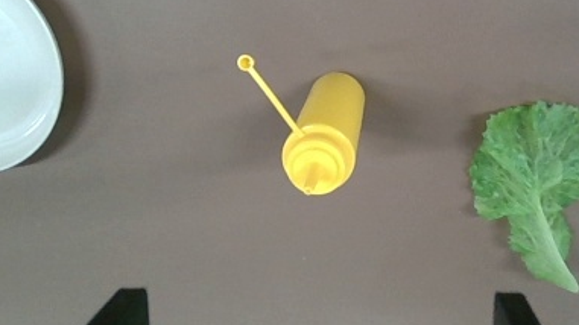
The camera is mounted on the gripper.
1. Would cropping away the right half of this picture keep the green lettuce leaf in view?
no
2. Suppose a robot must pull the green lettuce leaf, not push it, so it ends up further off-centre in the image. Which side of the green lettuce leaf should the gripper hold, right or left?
right
